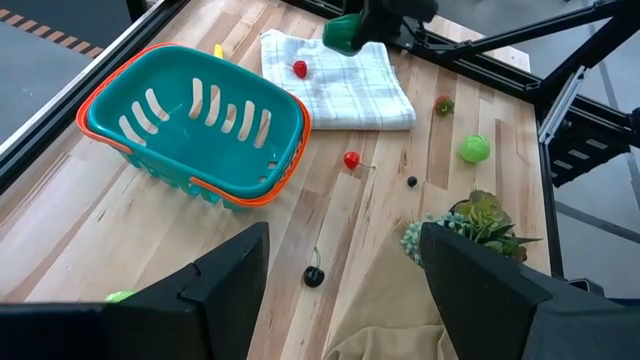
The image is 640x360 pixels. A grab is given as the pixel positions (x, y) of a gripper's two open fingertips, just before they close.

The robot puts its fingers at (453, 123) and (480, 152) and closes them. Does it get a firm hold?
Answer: No

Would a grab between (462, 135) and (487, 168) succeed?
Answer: Yes

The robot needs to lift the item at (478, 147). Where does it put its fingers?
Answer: [[453, 148], [490, 158]]

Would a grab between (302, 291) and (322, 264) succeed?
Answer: Yes

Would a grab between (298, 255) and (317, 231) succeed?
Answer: No

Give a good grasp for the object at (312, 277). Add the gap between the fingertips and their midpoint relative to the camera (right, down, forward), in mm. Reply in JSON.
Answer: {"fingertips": [[298, 264], [326, 290]], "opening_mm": 47, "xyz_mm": [-12, 118, 405]}

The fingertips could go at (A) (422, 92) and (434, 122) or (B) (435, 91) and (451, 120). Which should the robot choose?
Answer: B

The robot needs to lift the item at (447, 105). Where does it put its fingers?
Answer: [[425, 95], [460, 119]]

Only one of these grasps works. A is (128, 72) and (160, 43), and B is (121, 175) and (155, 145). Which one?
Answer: B

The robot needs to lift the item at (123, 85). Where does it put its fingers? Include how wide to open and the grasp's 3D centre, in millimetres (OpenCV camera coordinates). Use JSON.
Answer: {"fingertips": [[156, 191], [186, 160]], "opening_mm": 48, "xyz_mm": [-166, -8, 357]}

